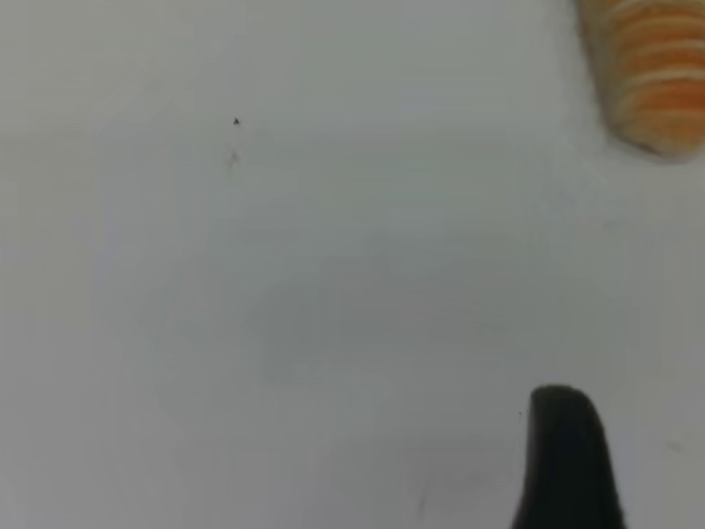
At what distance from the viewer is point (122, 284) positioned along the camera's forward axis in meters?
0.459

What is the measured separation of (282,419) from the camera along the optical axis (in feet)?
1.411

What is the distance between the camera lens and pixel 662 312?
0.450 metres

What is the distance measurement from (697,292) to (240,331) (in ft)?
0.690

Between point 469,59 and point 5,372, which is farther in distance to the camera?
point 469,59

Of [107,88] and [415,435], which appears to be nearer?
[415,435]

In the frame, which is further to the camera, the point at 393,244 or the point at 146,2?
the point at 146,2

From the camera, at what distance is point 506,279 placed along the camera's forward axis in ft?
1.502

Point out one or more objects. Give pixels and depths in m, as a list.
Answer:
- bread [653,25]: 0.469 m

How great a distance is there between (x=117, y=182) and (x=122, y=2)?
111 millimetres

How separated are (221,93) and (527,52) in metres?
0.161

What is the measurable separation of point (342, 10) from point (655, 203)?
19.4 cm

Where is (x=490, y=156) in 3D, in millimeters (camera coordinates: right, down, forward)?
(68, -54, 489)

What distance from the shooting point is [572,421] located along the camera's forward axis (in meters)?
0.114

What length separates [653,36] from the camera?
18.35 inches

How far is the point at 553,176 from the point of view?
0.483 metres

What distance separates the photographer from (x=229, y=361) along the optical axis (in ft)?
1.451

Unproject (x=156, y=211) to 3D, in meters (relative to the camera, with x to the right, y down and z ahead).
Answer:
(-0.093, -0.025, 0.478)
